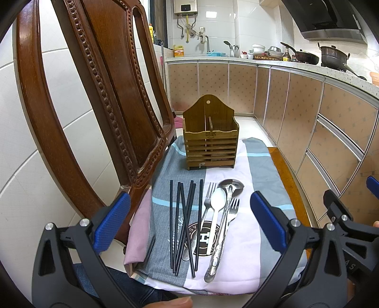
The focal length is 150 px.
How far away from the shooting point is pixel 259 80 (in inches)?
59.07

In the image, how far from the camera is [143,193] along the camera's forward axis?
28.9 centimetres

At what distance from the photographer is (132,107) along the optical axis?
277 millimetres

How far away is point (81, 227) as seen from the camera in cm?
5.5

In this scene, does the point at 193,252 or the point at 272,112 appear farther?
the point at 272,112

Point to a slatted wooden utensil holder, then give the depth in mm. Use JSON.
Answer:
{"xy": [210, 147], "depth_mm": 367}

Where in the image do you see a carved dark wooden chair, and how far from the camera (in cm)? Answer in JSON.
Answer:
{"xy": [95, 99], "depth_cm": 18.8}

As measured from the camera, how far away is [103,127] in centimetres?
22.0

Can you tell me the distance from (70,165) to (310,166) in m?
1.028

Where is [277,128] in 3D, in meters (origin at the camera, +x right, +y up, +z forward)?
(0.814, 0.211, 1.154)

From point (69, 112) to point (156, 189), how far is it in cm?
51.5

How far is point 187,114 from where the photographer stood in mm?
417

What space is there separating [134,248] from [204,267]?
4.51 inches

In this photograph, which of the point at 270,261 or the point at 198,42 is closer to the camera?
the point at 270,261

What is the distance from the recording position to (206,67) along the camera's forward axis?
1611mm

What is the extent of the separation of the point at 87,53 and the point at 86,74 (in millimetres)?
34

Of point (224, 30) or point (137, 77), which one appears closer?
point (137, 77)

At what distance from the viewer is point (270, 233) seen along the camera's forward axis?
0.069m

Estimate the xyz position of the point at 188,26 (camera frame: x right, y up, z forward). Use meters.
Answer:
(-0.002, 1.944, 1.650)
